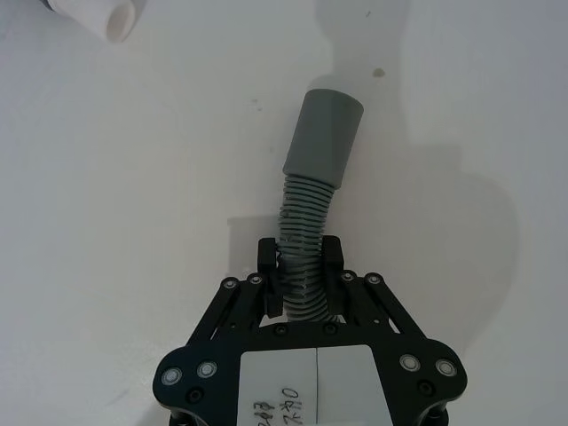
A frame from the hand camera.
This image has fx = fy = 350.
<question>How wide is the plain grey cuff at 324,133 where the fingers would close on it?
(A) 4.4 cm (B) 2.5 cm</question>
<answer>B</answer>
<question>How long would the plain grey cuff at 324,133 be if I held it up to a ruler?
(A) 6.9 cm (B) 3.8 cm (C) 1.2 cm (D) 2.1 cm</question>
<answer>B</answer>
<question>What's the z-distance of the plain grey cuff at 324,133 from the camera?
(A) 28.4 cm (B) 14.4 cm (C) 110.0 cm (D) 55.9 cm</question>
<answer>B</answer>
